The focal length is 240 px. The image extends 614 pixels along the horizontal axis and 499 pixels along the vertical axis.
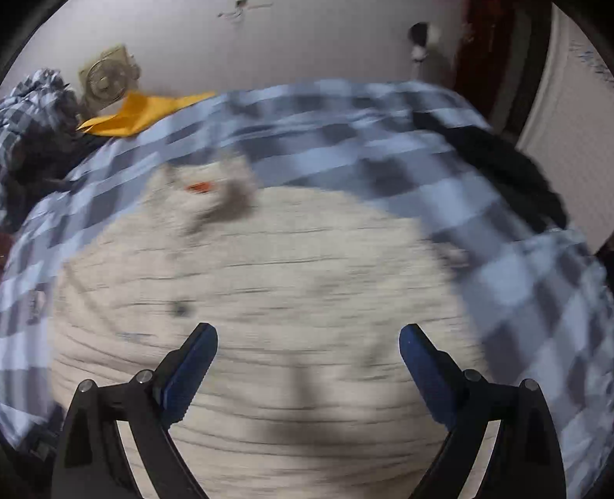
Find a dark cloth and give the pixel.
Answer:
(502, 163)

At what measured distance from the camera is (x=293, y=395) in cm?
16.5

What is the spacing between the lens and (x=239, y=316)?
20.8cm

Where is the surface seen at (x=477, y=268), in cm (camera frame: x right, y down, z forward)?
(20.5, 2.2, 23.6)

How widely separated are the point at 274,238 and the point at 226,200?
0.082 metres

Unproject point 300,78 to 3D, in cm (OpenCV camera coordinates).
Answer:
(-4.5, -126.2, 143.9)

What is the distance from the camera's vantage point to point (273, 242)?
0.252 metres

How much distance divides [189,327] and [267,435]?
122 mm

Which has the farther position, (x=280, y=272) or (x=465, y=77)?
(x=465, y=77)

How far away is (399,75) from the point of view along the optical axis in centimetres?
155.5

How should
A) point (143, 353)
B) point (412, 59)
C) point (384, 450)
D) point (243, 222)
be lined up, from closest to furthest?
point (384, 450)
point (143, 353)
point (243, 222)
point (412, 59)

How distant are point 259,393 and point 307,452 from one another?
6.3 centimetres

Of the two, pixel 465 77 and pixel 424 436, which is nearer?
pixel 424 436

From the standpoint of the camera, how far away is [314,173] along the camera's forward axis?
32.2cm

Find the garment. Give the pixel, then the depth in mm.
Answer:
(292, 276), 229 mm

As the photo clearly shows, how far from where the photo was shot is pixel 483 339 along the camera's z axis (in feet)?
0.610

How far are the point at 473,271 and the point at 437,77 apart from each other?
2434mm

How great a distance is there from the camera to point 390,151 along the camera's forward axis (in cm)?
36.2

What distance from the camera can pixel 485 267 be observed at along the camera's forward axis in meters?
0.237
